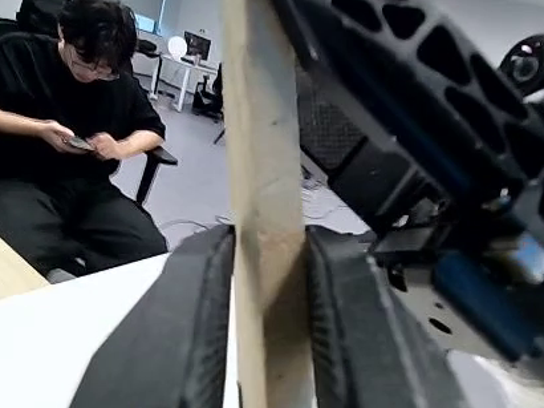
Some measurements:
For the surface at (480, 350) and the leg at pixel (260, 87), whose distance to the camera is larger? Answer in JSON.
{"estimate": "surface at (480, 350)"}
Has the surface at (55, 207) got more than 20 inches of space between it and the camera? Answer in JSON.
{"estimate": true}
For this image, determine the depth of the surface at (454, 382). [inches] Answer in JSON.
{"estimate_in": 2.2}
